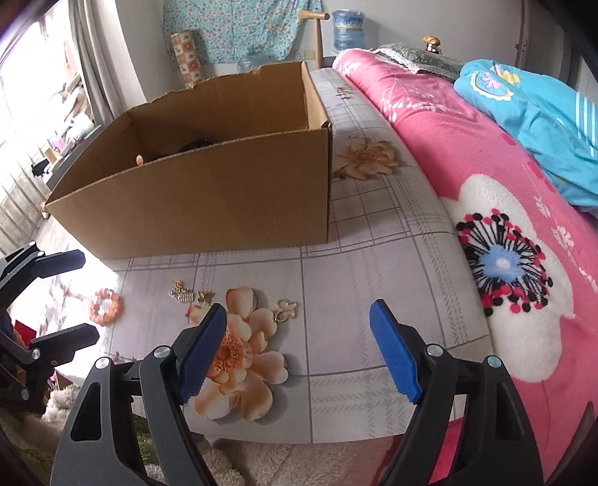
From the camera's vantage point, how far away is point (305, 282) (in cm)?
18.8

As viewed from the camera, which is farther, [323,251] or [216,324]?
[323,251]

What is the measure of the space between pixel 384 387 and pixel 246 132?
36.2cm

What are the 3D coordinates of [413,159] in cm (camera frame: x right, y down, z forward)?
(14.7, -11.0, 24.7)

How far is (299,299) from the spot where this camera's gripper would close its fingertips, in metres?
0.051

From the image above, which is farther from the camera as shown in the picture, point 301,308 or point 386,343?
point 301,308

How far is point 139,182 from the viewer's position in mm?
127

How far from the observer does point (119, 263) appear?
0.718 ft

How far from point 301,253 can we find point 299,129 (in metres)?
0.218

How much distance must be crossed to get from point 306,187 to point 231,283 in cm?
10.7

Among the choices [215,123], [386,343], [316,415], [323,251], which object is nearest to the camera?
[386,343]

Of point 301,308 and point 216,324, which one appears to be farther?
point 301,308

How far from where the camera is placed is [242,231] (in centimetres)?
18.5

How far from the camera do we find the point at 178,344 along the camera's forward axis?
76 mm

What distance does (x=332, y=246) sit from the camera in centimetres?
20.2

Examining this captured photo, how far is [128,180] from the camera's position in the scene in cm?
12.4

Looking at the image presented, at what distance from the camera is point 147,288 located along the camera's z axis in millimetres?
198

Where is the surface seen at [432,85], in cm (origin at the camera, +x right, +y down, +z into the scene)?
(35.8, -42.5, 41.0)

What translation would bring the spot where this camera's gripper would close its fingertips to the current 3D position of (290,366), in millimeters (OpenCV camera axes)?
(-5, 51, 22)

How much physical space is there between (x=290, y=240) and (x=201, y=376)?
0.460ft

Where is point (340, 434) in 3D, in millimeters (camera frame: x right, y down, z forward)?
(30, 128, 117)

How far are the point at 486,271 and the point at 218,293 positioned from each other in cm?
24.3

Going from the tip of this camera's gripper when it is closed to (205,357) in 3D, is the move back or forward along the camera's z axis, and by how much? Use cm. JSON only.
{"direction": "back", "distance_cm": 4.9}

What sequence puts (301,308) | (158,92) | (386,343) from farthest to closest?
(158,92)
(301,308)
(386,343)

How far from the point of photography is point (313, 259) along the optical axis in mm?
199

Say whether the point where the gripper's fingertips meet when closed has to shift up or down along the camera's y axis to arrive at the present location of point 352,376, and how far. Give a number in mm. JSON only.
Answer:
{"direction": "down", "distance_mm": 53}

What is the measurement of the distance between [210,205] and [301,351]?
125 mm
